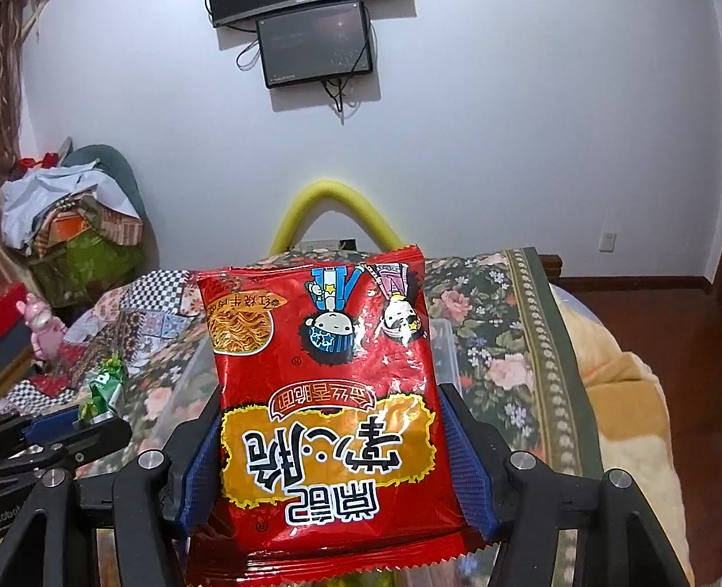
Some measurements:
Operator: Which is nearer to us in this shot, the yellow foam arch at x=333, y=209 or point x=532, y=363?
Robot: Point x=532, y=363
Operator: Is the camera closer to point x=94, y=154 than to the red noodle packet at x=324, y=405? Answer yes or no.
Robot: No
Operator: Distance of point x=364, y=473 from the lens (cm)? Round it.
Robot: 9 centimeters
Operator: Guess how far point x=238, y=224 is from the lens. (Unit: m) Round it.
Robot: 1.46 meters
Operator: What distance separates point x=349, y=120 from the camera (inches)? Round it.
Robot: 47 inches
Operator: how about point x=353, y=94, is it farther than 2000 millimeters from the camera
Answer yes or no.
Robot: No
